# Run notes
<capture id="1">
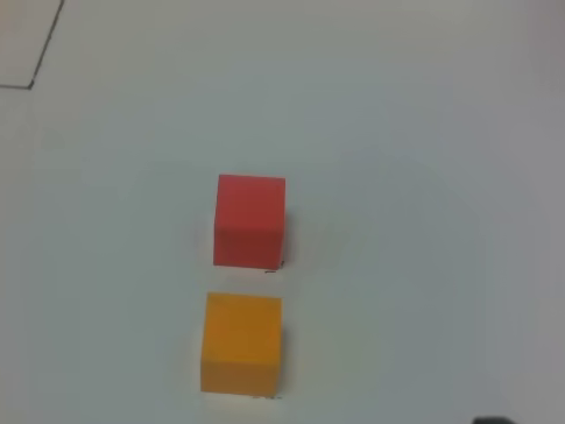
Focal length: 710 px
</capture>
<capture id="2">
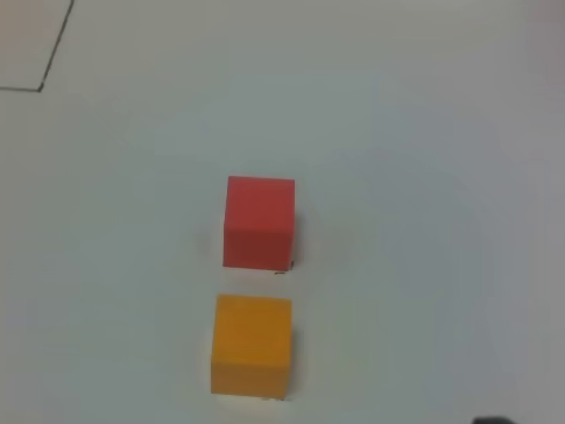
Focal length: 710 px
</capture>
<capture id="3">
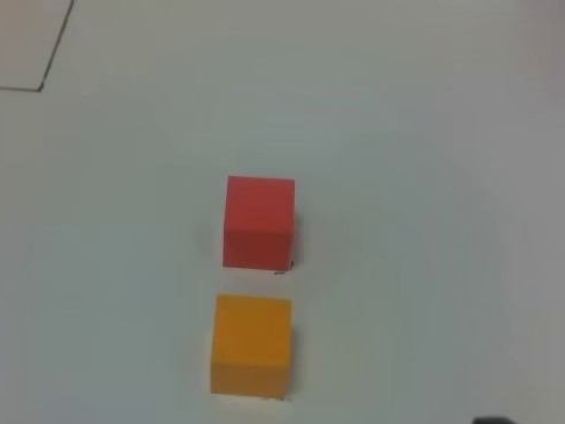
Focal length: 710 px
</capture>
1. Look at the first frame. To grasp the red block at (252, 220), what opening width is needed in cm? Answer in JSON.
{"answer_cm": 4.0}
